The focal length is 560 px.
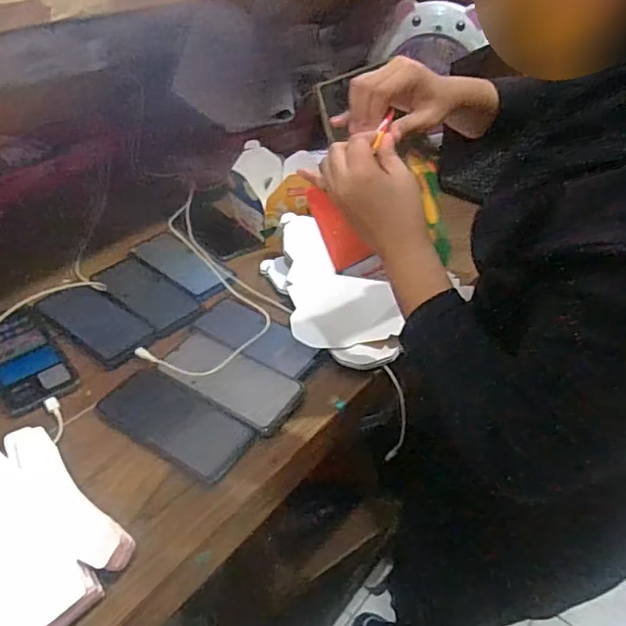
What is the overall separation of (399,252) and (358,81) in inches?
6.99

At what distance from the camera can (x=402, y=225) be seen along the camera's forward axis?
46.5 cm

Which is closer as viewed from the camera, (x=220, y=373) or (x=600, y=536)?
(x=220, y=373)

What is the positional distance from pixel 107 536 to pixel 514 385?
0.777m

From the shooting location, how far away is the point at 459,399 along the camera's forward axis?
43.50 inches

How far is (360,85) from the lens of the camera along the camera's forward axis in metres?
0.524

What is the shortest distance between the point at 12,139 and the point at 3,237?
6.03 inches

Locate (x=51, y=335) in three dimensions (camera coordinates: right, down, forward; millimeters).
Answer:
(-315, 27, 675)

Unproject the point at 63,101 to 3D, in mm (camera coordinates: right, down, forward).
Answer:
(-386, -327, 866)

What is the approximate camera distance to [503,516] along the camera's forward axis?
106.7 cm

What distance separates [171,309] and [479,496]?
72.3 cm

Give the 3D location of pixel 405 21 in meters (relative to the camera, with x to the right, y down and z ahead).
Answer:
(0.173, -0.545, 1.045)

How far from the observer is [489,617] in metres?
1.066

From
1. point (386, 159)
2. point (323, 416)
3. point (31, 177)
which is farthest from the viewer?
point (31, 177)

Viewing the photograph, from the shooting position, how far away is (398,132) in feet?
1.726

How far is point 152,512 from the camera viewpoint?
0.517 meters

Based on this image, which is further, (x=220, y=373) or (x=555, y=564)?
(x=555, y=564)

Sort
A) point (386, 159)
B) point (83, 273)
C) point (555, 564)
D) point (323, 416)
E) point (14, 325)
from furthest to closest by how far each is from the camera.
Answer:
point (555, 564) → point (83, 273) → point (14, 325) → point (323, 416) → point (386, 159)

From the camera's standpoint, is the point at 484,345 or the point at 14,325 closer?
the point at 14,325

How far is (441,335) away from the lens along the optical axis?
1089 mm

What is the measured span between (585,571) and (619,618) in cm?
35.1

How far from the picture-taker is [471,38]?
102.0 cm
